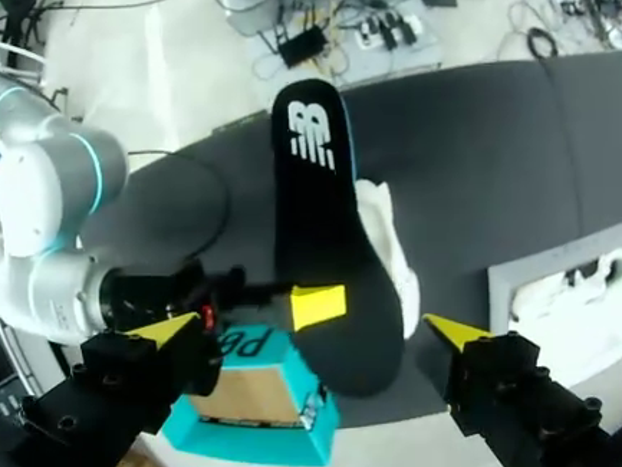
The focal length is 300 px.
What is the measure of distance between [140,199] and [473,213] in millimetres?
687

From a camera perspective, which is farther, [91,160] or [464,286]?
[464,286]

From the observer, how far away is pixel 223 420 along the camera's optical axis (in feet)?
2.239

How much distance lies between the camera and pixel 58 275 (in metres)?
0.190

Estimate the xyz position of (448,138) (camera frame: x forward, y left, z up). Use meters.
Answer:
(0.459, -0.235, 0.158)

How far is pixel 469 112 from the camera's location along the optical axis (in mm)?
442

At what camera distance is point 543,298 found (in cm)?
41.2

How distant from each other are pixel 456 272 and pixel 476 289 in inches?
2.25

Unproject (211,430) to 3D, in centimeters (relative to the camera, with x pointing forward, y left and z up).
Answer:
(64.5, 25.7, -52.2)

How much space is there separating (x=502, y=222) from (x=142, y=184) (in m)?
0.738

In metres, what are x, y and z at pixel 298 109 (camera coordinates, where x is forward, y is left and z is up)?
(0.216, 0.010, 0.093)

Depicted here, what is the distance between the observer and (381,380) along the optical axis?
0.728 feet

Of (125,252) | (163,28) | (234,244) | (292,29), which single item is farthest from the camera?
(163,28)

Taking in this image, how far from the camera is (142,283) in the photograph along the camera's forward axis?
0.646 ft

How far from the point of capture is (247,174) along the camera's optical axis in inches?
21.46

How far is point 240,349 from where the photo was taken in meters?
0.507

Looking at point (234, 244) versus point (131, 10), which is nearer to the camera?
point (234, 244)

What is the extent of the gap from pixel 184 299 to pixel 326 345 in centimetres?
10.9

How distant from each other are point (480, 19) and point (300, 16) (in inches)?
33.29

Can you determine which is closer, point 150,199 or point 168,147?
point 150,199

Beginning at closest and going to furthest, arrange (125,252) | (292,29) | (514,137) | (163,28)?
(514,137), (125,252), (292,29), (163,28)

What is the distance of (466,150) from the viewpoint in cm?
45.7

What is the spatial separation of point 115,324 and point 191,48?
5.151ft
